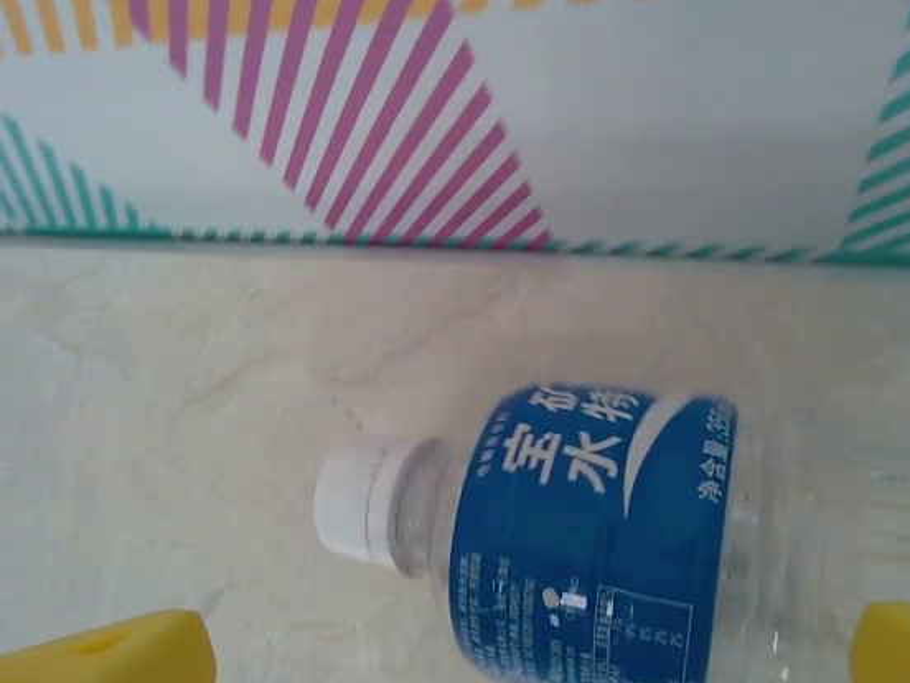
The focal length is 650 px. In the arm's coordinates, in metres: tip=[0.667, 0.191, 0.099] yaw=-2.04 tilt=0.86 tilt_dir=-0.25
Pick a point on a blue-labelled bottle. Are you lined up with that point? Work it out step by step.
Blue-labelled bottle: at (638, 555)
Where the gripper would land, going straight down: (549, 642)
Error right in the image: about 0.016 m
Error up in the image: about 0.013 m
Image right, in the arm's axes = (cos(yaw), sin(yaw)) = (cos(-2.04), sin(-2.04)) = (-0.452, -0.892)
Image up, in the arm's axes = (-sin(yaw), cos(yaw)) = (0.892, -0.452)
Move = error right * image right + error up * image up = 0.016 * (-0.452, -0.892) + 0.013 * (0.892, -0.452) = (0.004, -0.020) m
Target = tip + move = (0.667, 0.191) + (0.004, -0.020) = (0.671, 0.171) m
Length of the move = sqrt(0.004^2 + (-0.020)^2) = 0.02040 m
Lined up (within 0.02 m)? 0.02040 >= 0.02, so no
